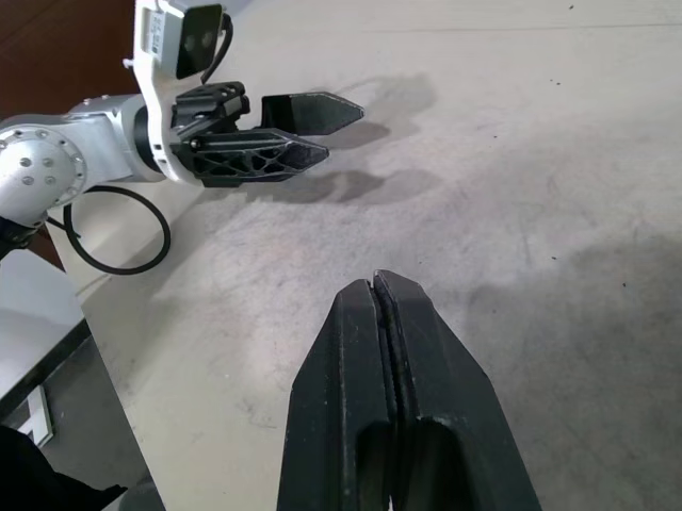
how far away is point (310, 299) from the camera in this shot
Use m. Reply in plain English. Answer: Close to 0.237 m.
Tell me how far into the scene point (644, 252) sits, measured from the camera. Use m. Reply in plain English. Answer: Looks like 0.166 m.
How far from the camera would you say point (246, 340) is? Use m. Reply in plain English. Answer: Depth: 0.245 m.
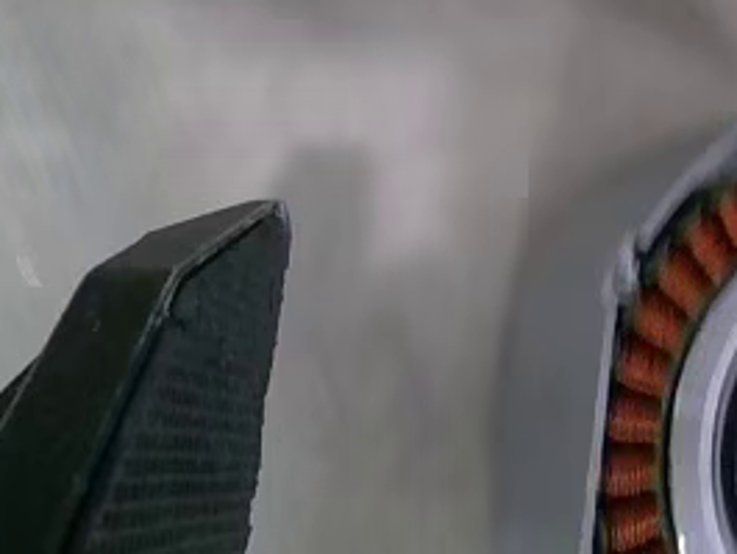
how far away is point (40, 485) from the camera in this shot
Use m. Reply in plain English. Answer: Close to 0.067 m.
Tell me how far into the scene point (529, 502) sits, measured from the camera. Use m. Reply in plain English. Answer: Looks like 0.144 m.
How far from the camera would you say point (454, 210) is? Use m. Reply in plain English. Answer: Depth: 0.149 m.
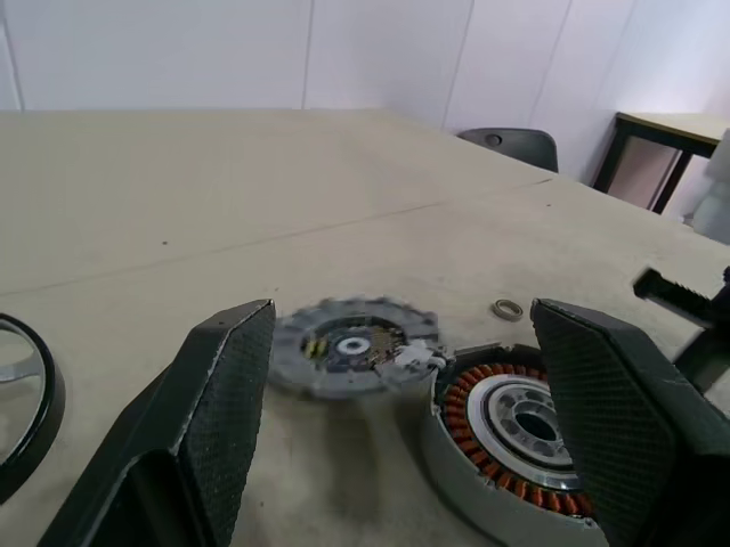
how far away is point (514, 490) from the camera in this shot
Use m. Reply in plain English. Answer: Close to 0.135 m.
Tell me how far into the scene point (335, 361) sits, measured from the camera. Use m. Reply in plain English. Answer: Looks like 0.180 m.
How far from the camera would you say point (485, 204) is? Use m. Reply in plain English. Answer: Depth: 0.412 m.
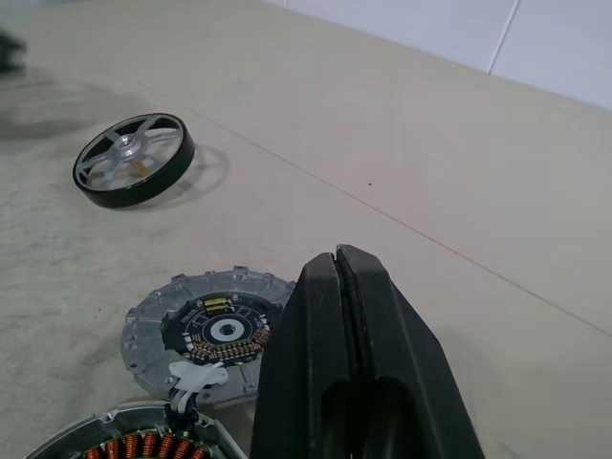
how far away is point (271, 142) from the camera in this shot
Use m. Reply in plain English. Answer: Close to 0.296 m.
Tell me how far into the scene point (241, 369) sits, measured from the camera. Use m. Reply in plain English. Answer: Looks like 0.149 m.
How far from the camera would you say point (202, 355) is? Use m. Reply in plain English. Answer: Depth: 0.156 m.
